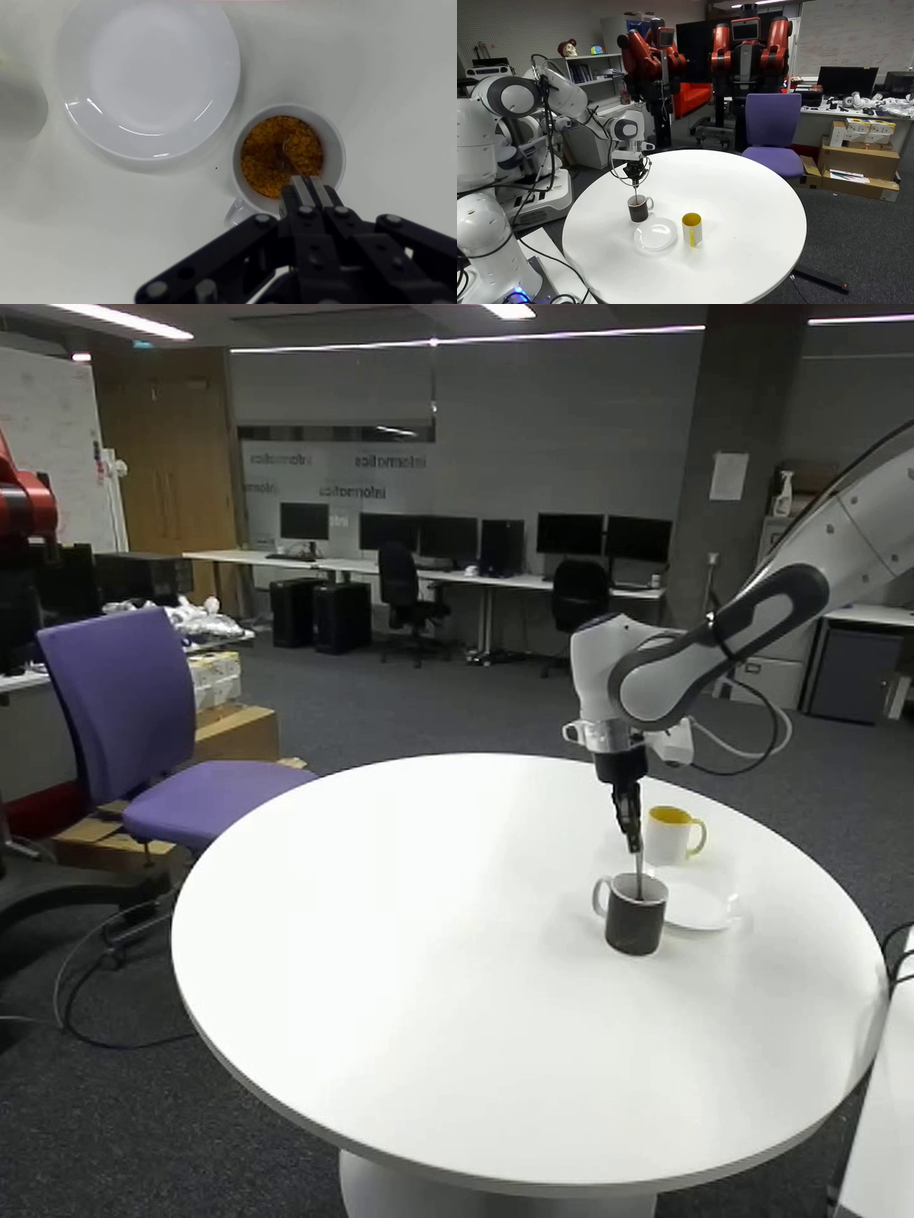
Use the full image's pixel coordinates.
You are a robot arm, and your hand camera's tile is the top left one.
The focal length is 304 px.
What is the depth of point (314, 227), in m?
0.11
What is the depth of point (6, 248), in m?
0.34
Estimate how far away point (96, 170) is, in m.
0.33
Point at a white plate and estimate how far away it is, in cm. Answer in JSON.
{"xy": [148, 75], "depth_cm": 32.2}
